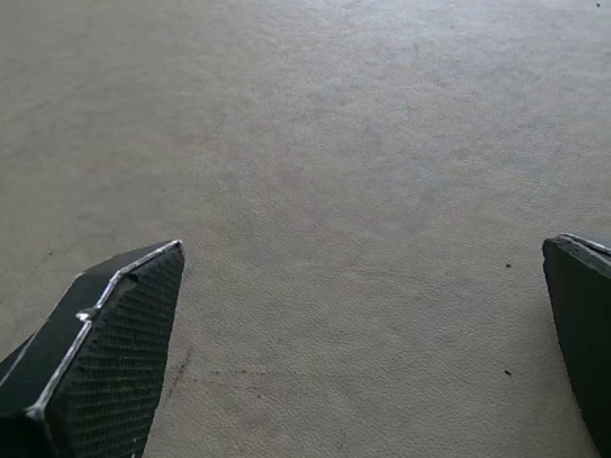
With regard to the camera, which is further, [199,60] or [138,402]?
[199,60]

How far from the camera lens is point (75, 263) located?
123mm

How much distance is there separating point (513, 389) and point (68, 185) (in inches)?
4.75

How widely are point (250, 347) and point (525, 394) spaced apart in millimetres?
51

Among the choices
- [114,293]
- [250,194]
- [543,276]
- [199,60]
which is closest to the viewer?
[114,293]

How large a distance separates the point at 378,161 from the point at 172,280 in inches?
2.43

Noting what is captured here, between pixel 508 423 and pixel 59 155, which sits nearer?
pixel 508 423

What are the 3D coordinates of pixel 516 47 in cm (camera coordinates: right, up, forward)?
(6.9, 5.9, 16.3)

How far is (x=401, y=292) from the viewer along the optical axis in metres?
0.11

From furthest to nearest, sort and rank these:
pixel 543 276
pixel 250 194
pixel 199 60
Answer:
pixel 199 60 > pixel 250 194 > pixel 543 276

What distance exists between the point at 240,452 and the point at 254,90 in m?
0.11

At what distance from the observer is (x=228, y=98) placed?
0.526 feet

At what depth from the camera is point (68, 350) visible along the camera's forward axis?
6.6 centimetres

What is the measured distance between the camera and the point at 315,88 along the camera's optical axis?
159mm

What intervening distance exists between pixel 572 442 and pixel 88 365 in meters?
0.07

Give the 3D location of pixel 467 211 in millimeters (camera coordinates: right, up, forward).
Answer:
(38, 4, 119)

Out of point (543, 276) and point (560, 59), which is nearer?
point (543, 276)

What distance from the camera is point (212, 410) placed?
94 millimetres

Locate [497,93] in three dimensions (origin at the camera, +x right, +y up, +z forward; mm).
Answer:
(56, 39, 147)

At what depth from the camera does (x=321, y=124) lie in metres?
0.15

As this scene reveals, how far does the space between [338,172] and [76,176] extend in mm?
73

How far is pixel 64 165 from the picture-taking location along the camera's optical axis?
14.9 cm

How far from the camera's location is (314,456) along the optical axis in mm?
85
